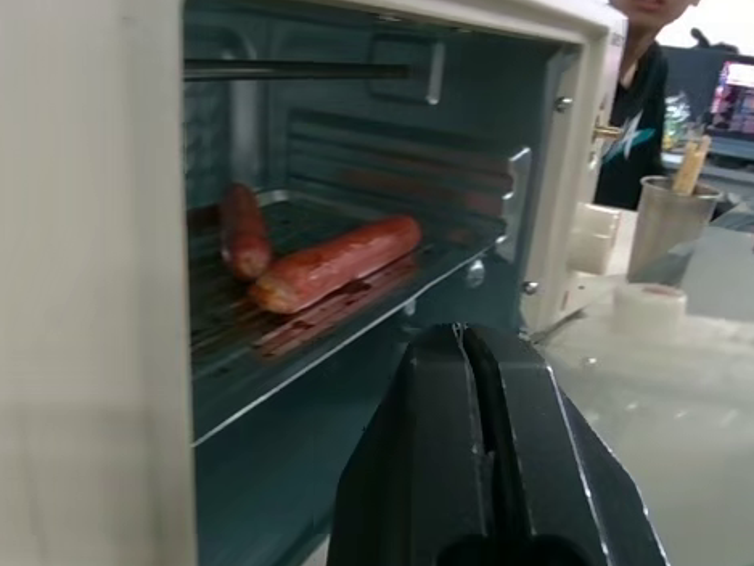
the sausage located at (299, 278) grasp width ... 0.9 inches.
